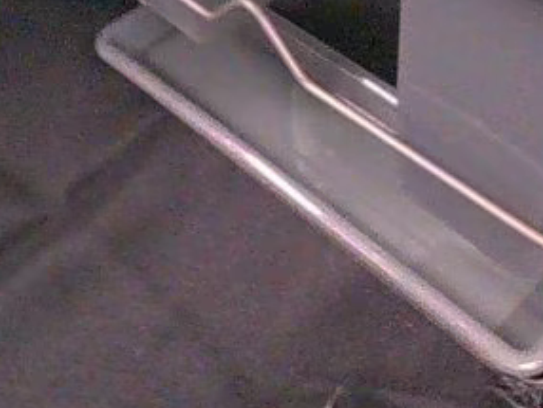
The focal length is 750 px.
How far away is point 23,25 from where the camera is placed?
36.9 cm

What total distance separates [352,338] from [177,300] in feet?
0.219

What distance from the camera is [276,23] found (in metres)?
0.330

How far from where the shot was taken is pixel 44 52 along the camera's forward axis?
1.174 ft

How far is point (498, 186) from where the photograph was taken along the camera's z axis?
205 millimetres

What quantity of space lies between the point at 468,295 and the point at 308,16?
0.162m

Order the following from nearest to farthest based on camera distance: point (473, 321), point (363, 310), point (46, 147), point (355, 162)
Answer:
point (473, 321) < point (363, 310) < point (355, 162) < point (46, 147)

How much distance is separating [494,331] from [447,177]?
0.072m

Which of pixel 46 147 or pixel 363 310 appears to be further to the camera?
pixel 46 147

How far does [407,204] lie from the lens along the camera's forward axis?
282mm

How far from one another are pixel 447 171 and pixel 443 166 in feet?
0.051

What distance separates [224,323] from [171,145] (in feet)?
0.284

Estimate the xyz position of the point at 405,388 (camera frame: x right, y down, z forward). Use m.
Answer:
(0.046, 0.063, 0.252)

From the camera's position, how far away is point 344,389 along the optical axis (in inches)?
10.01

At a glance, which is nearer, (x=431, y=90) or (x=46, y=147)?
(x=431, y=90)

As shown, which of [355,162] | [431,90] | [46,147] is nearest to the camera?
[431,90]

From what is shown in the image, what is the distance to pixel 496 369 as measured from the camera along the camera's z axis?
240 millimetres

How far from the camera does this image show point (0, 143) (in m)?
0.330

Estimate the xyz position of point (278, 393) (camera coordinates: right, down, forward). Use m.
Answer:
(0.002, 0.066, 0.257)

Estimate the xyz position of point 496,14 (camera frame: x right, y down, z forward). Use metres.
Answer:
(0.049, -0.041, 0.163)

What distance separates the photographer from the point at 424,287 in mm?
254
